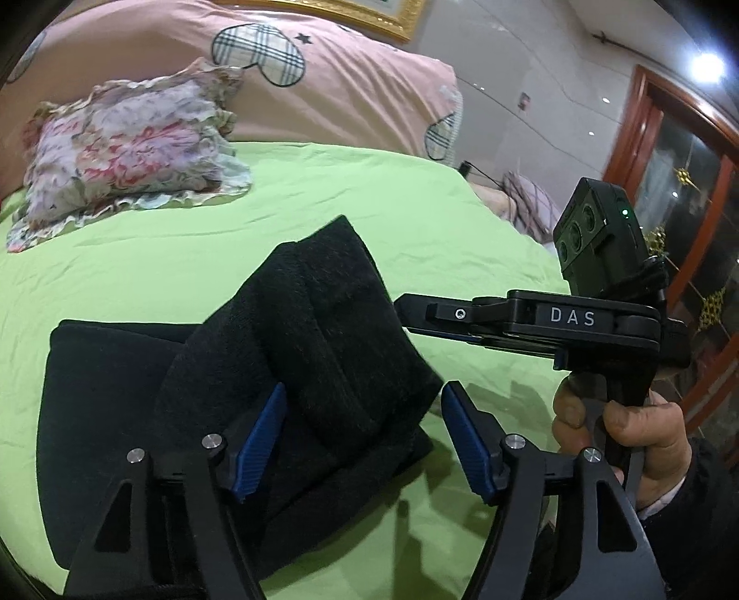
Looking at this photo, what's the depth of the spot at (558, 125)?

108.7 centimeters

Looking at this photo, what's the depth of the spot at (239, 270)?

28.3 centimeters

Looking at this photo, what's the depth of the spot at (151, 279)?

23.6 centimeters

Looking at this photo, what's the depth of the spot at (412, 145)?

69.1 centimeters

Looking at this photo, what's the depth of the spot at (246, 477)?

6.6 centimeters

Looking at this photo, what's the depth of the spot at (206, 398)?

11.4 centimeters

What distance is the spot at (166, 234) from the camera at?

29.2 centimeters

